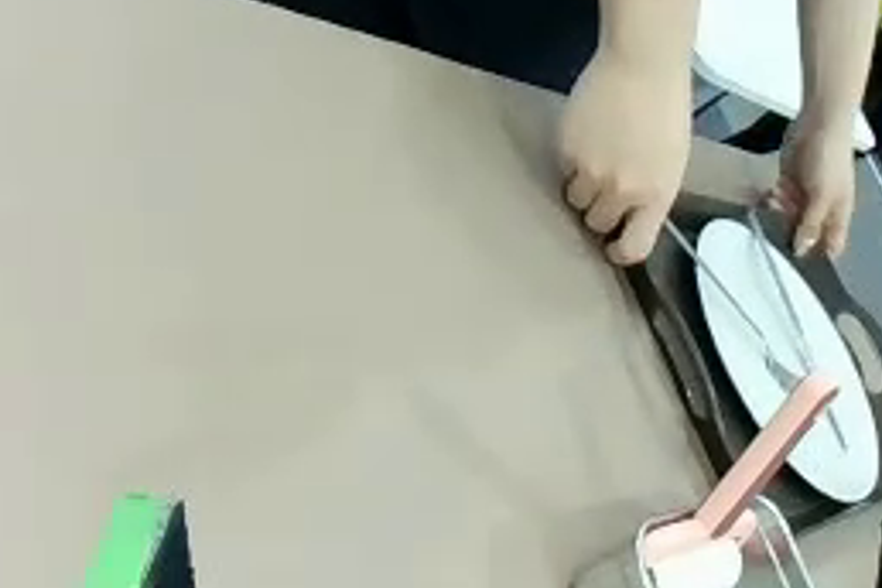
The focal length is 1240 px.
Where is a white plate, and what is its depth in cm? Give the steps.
Pixel: (832, 463)
Edges: (717, 219), (858, 501)
Apparent size = √((858 - 717)² + (501 - 219)²) = 315 px
True size ≈ 25.1 cm
Depth = focal length × true size / apparent size = 1240 × 25.1 / 315 = 98.8 cm
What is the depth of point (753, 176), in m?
1.197
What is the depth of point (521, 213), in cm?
81.3
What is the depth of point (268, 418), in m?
0.541
